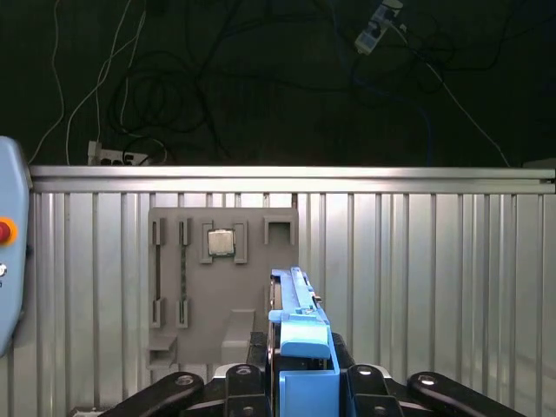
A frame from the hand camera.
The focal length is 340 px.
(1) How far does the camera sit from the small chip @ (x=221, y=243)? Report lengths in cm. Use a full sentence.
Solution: The range from the camera to the small chip @ (x=221, y=243) is 46.2 centimetres.
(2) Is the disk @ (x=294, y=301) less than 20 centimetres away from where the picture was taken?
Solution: Yes.
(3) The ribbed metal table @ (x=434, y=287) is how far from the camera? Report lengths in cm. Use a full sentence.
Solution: In camera coordinates, the ribbed metal table @ (x=434, y=287) has a depth of 49.2 centimetres.
